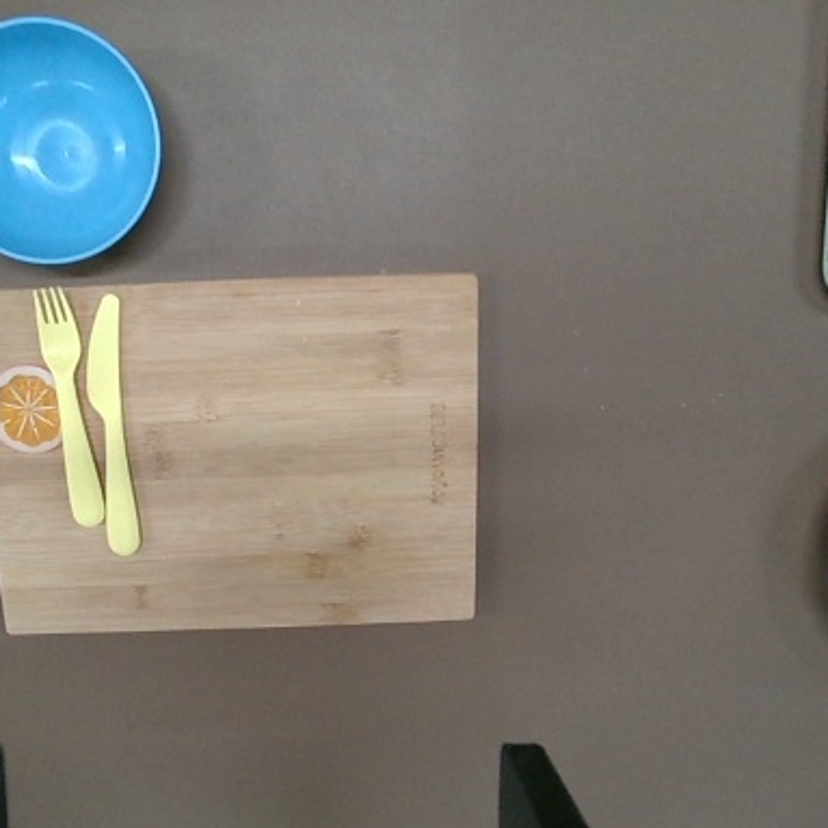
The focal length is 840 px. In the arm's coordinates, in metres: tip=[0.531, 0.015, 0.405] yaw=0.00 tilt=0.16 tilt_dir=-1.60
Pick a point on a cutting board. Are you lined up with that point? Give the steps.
Cutting board: at (303, 409)
Going straight down, the gripper lands at: (293, 390)
Gap right in the picture ≈ 0.006 m
Gap up in the picture ≈ -0.013 m
Picture right, in the arm's axes = (cos(yaw), sin(yaw)) = (cos(0.00), sin(0.00)) = (1.000, 0.000)
Picture up, in the arm's axes = (-sin(yaw), cos(yaw)) = (0.000, 1.000)
Move = gap right × picture right + gap up × picture up = 0.006 × (1.000, 0.000) + (-0.013) × (0.000, 1.000) = (0.006, -0.013) m
Goal = tip + move = (0.531, 0.015) + (0.006, -0.013) = (0.537, 0.002) m
Length of the move = √(0.006² + (-0.013)²) = 0.014 m
Lined up (within 0.02 m)? 0.014 < 0.02, so yes
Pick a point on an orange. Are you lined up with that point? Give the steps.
Orange: at (24, 409)
Going straight down, the gripper lands at: (293, 390)
Gap right in the picture ≈ -0.175 m
Gap up in the picture ≈ -0.008 m
Picture right, in the arm's axes = (cos(yaw), sin(yaw)) = (cos(0.00), sin(0.00)) = (1.000, 0.000)
Picture up, in the arm's axes = (-sin(yaw), cos(yaw)) = (0.000, 1.000)
Move = gap right × picture right + gap up × picture up = -0.175 × (1.000, 0.000) + (-0.008) × (0.000, 1.000) = (-0.175, -0.008) m
Goal = tip + move = (0.531, 0.015) + (-0.175, -0.008) = (0.356, 0.007) m
Length of the move = √((-0.175)² + (-0.008)²) = 0.175 m
Lined up (within 0.02 m)? 0.175 ≥ 0.02, so no
